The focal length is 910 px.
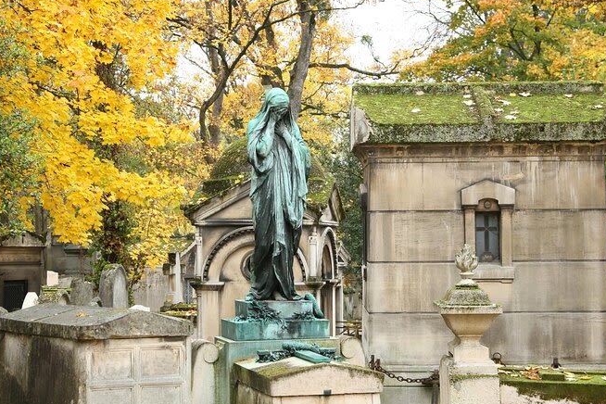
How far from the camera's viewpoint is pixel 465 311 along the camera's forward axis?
9.23m

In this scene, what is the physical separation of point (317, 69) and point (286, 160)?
21.5 meters

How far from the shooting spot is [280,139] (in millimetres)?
9124

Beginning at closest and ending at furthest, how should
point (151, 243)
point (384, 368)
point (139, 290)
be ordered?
point (384, 368) < point (151, 243) < point (139, 290)

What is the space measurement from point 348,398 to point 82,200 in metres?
9.07

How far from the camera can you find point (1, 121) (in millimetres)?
13173

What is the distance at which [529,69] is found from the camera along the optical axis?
22951 millimetres

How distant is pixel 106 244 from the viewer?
22959 mm

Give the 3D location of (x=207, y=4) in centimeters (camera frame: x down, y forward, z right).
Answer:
(-572, 2633, -277)

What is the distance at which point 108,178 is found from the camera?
53.0 ft

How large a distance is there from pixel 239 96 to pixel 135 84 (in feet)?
41.1

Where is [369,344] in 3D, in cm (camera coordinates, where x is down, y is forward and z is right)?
(189, 1212, 88)

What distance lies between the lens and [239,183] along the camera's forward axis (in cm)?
1535

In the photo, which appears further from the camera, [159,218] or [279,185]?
[159,218]

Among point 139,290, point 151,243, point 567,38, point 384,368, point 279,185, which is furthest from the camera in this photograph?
point 139,290

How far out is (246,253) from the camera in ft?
50.5

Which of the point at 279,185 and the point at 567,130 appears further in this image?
the point at 567,130

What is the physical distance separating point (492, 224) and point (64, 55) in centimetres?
728

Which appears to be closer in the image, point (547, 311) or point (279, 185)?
point (279, 185)

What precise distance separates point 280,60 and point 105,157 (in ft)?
24.6

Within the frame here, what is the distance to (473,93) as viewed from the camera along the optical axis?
13.3 m

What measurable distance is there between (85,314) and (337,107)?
26229 millimetres

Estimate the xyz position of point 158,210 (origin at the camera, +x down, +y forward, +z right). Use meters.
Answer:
(0.28, 29.41, -4.66)
